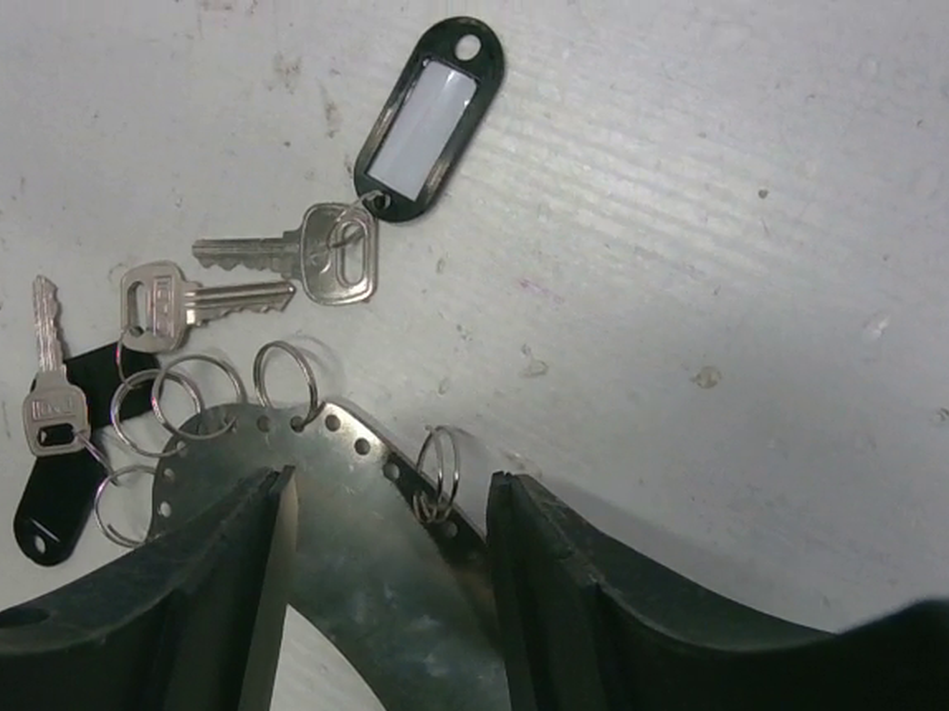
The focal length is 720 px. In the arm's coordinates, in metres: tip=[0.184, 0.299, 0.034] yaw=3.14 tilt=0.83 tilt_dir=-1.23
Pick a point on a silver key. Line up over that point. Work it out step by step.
Silver key: pixel (57, 405)
Going straight down, the gripper lands at: (433, 459)
Error right in the picture ≈ -0.115 m
Error up in the picture ≈ 0.009 m
Picture right, in the arm's axes = (cos(yaw), sin(yaw)) = (cos(3.14), sin(3.14)) = (-1.000, 0.002)
Picture up, in the arm's axes = (-sin(yaw), cos(yaw)) = (-0.002, -1.000)
Move = error right × picture right + error up × picture up = -0.115 × (-1.000, 0.002) + 0.009 × (-0.002, -1.000) = (0.115, -0.009) m
Goal = tip + move = (0.184, 0.299) + (0.115, -0.009) = (0.299, 0.290) m
Distance to move = √(0.115² + (-0.009)²) = 0.115 m
Lined up before moving (within 0.02 m)? 0.115 ≥ 0.02, so no
